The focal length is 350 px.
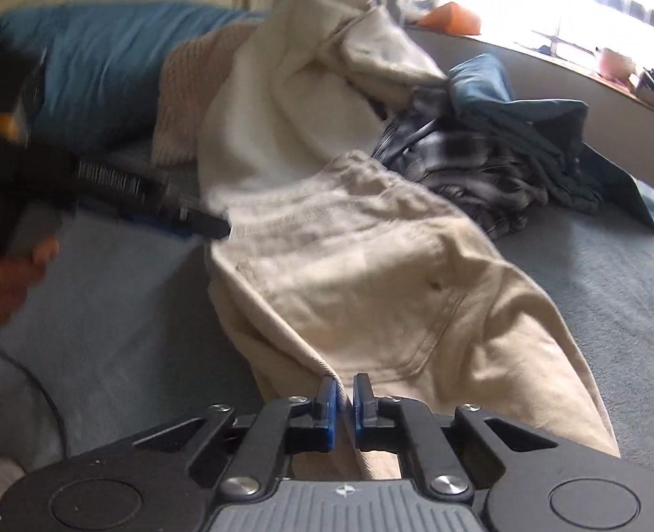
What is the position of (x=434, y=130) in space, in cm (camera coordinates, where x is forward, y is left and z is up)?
(41.7, -13.3, 17.5)

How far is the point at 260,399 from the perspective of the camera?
21.9 cm

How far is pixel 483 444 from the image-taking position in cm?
6.6

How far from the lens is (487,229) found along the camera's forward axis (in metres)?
0.333

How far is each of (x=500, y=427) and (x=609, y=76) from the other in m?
1.885

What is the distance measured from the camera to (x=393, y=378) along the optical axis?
204 mm

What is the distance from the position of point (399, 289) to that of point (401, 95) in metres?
0.369

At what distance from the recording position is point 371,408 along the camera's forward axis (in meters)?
0.096

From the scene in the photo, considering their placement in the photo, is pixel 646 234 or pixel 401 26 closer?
pixel 646 234

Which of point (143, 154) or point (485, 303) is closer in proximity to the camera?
point (485, 303)

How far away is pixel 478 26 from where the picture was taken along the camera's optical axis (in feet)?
4.202

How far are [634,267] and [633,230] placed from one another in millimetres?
111

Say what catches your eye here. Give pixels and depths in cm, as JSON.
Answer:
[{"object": "beige trousers", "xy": [373, 275], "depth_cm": 23.5}]

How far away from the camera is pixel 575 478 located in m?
0.048

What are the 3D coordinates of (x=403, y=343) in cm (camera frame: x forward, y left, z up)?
(22.3, -4.9, -5.0)

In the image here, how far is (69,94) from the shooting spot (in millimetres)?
462

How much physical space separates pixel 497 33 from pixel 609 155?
45.98 inches

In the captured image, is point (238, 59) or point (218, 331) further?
point (238, 59)
